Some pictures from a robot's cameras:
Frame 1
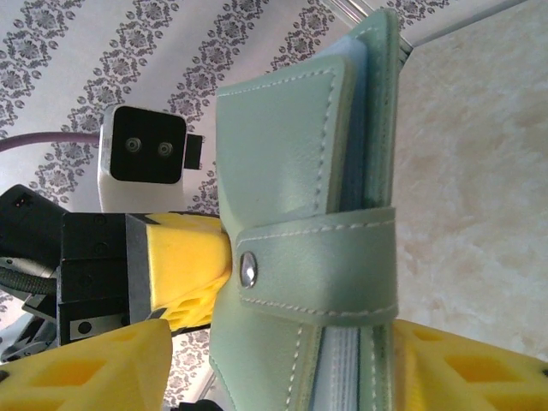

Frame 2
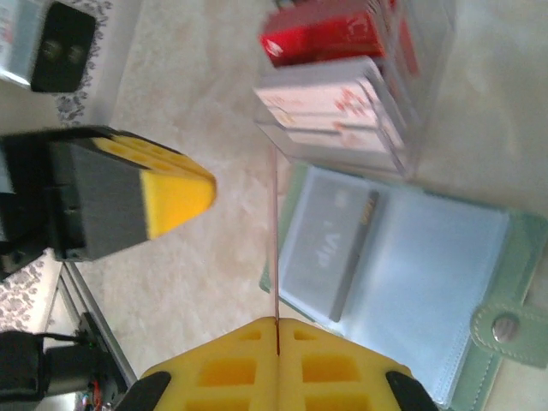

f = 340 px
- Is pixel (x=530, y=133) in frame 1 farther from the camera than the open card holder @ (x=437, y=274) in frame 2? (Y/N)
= Y
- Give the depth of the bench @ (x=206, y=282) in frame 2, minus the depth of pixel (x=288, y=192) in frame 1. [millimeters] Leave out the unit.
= 247
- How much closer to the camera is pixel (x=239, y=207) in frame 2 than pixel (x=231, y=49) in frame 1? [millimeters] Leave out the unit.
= 361
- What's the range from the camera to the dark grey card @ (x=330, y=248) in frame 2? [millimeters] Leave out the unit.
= 218
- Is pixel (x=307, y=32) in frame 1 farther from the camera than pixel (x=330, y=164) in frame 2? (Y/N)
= Y
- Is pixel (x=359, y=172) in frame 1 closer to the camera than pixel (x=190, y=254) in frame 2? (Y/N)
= Y
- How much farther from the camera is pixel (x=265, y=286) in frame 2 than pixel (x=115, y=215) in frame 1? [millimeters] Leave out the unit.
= 82
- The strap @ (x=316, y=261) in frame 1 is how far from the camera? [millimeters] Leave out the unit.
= 72
